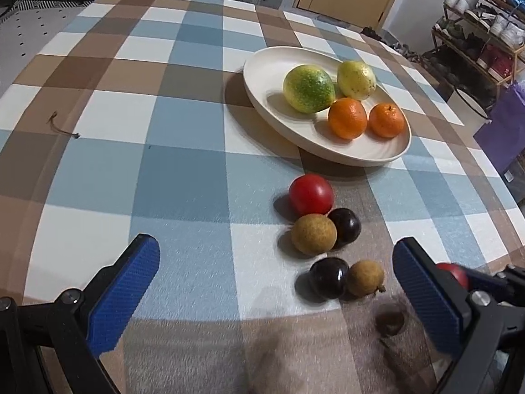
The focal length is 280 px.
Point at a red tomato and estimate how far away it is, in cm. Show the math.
Position in the image: (310, 194)
Endpoints: (289, 195), (333, 193)
Span in pixels = sqrt((333 - 289)^2 + (195 - 193)^2) = 44 px
Real span ≈ 3.1 cm
Distance from the camera = focal length * real span / span in pixels = 280 * 3.1 / 44 = 19.7 cm
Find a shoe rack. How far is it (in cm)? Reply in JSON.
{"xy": [487, 0], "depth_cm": 118.9}
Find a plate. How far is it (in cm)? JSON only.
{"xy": [266, 68], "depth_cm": 31.9}
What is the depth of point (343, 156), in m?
0.222
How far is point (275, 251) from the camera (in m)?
0.176
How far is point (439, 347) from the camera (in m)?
0.061
